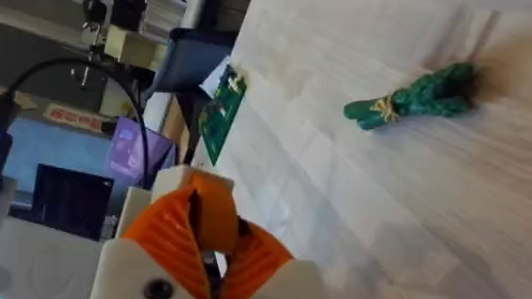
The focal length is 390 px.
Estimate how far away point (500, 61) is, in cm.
24.2
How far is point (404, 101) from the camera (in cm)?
28.1
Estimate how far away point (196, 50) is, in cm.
128.5
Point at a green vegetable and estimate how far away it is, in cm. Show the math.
Location: (414, 97)
Endpoints: (359, 125), (473, 82)
Span in pixels = √((473 - 359)² + (125 - 82)²) = 122 px
True span ≈ 8.8 cm
Distance = focal length · true span / span in pixels = 390 · 8.8 / 122 = 28.1 cm
